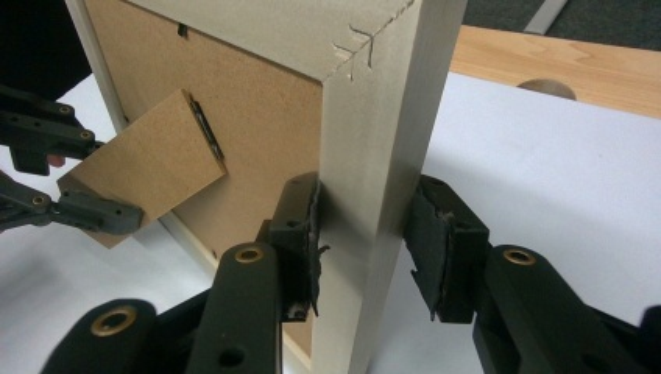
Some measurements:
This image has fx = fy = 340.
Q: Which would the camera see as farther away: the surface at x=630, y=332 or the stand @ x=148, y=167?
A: the stand @ x=148, y=167
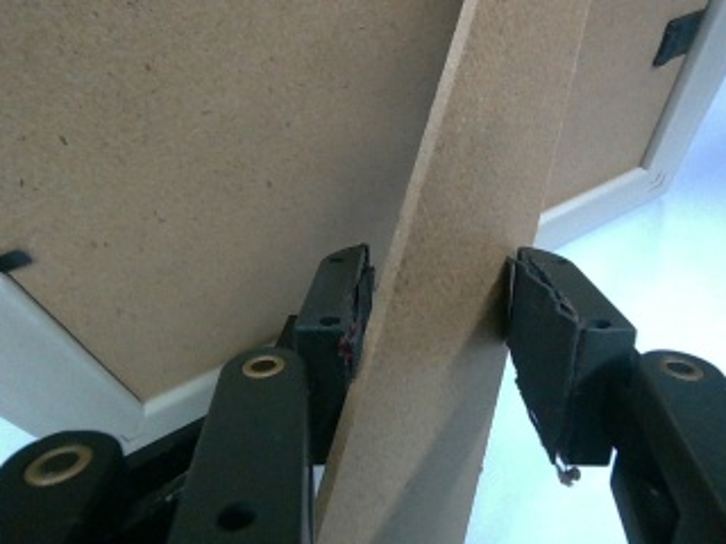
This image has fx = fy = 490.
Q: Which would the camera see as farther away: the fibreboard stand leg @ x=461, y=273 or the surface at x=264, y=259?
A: the surface at x=264, y=259
